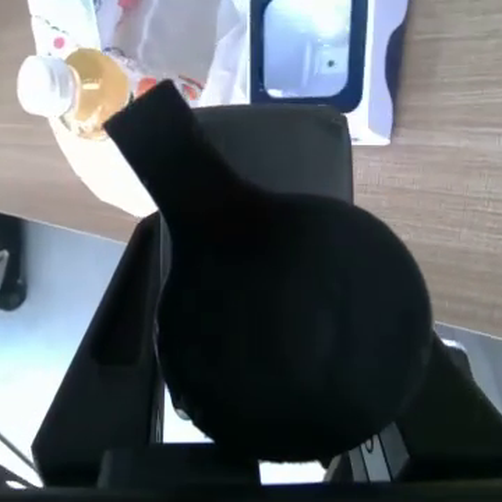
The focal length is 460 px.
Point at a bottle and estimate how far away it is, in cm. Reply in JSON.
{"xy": [78, 88], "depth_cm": 31.6}
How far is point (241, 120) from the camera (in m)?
0.09
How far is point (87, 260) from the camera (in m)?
1.74
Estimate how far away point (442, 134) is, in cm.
30.8
